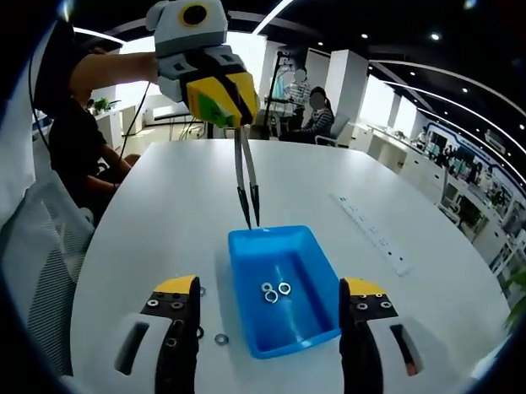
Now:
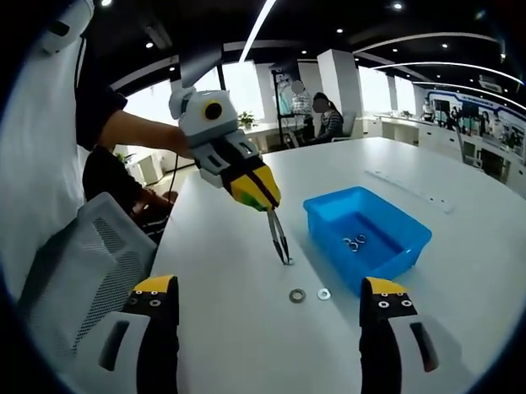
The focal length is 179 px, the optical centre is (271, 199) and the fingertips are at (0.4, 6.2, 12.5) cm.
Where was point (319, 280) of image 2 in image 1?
[221, 321]
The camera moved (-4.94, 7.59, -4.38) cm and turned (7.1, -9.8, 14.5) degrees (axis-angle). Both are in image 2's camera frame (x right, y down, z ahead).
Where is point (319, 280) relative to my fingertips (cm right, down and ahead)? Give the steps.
In image 1: (221, 321)
Lens distortion: too large to triangulate
Depth ≈ 19.8 cm
Right of the camera ≈ 5.9 cm
Down from the camera ≈ 9.9 cm
Offset = (right, down, depth) - fingertips = (5.9, 9.9, 19.8) - (0.4, 6.2, 12.5) = (5.5, 3.7, 7.3) cm
Between the fingers? no
